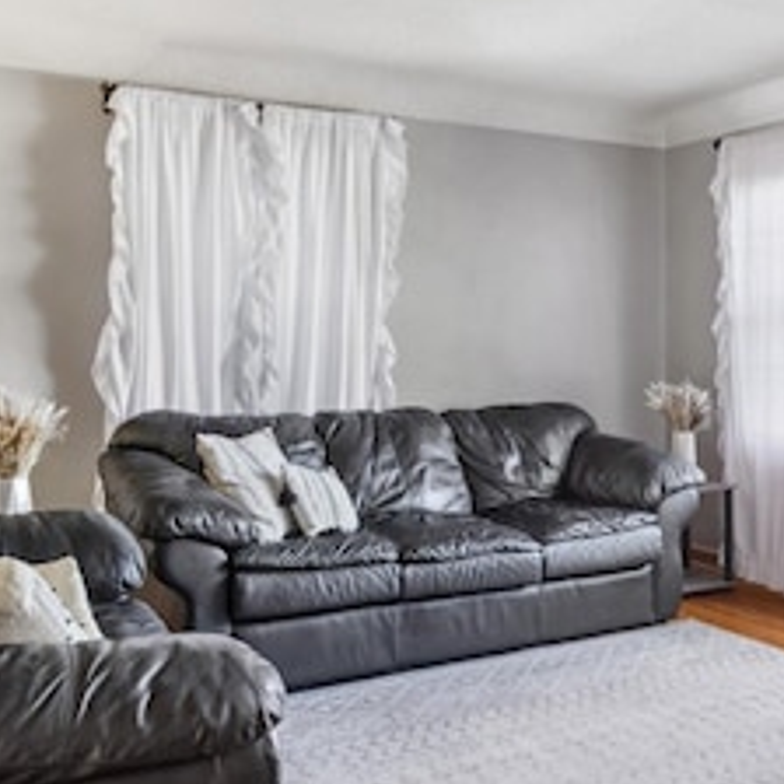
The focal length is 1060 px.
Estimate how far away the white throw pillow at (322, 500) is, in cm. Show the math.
Opposite edges: (289, 505), (355, 506)
Physical span ≈ 25.6 cm
Span in the image = √((355 - 289)² + (506 - 505)²) = 66 px
Distance = focal length · physical span / span in the image = 1060 · 25.6 / 66 = 411.2 cm
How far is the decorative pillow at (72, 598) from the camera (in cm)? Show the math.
Opposite edges: (51, 561), (103, 638)
Physical span ≈ 22.9 cm
Span in the image = √((103 - 51)² + (638 - 561)²) = 93 px
Distance = focal length · physical span / span in the image = 1060 · 22.9 / 93 = 261.0 cm
